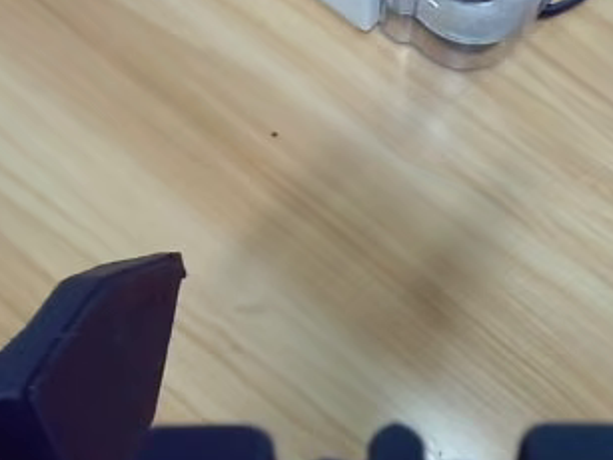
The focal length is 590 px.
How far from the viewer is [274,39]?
33.3 cm

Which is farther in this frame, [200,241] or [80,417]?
[200,241]

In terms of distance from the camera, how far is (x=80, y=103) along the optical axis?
33.3cm

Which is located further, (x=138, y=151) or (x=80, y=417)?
(x=138, y=151)

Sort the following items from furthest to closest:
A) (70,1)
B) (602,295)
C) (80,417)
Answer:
(70,1)
(602,295)
(80,417)

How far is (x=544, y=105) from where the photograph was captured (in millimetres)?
310

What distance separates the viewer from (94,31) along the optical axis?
34.2 centimetres

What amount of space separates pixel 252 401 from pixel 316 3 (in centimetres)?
21.3

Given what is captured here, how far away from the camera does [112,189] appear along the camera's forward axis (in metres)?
0.319

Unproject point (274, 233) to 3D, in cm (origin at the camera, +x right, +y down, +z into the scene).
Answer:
(-1.6, 0.2, 30.6)

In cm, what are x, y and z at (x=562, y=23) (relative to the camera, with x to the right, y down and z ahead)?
(14.0, -11.4, 32.0)

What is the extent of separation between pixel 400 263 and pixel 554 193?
0.089m

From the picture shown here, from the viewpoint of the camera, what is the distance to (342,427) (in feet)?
0.915

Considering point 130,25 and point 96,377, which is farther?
point 130,25

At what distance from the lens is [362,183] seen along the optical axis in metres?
0.309

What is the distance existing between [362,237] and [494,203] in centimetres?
7.1

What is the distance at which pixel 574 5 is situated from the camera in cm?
32.2

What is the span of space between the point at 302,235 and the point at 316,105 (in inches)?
2.77

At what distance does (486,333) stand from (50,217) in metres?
0.224

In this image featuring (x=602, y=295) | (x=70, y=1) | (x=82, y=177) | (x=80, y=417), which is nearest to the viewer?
(x=80, y=417)

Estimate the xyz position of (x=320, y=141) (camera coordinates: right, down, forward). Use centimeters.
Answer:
(0.8, -4.6, 31.6)

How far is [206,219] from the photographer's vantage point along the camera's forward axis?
311 millimetres

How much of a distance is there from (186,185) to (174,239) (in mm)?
28
